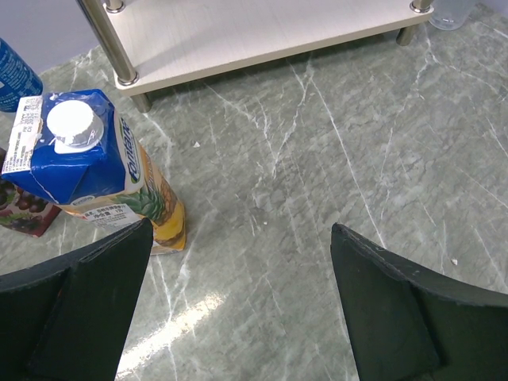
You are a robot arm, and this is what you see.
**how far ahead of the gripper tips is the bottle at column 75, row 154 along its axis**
64 millimeters

